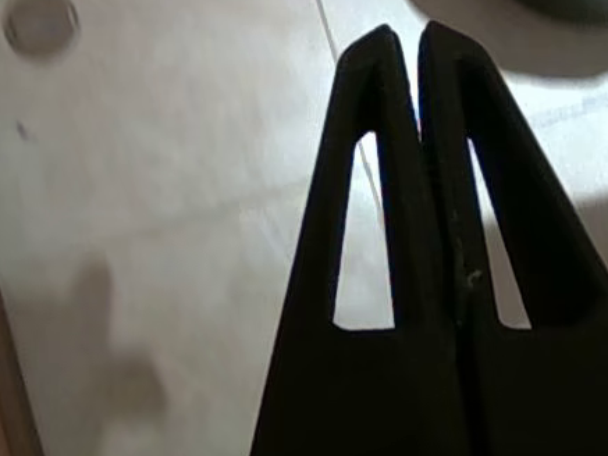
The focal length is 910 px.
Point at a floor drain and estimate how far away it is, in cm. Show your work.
Pixel: (41, 24)
Edge pixels: (4, 23), (77, 23)
Size in the image = 77 − 4 = 73 px
Physical size ≈ 5.8 cm
Distance from the camera = focal length × physical size / size in the image = 910 × 5.8 / 73 = 72.3 cm
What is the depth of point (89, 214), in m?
0.707
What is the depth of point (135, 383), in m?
0.691
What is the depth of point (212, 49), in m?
0.726
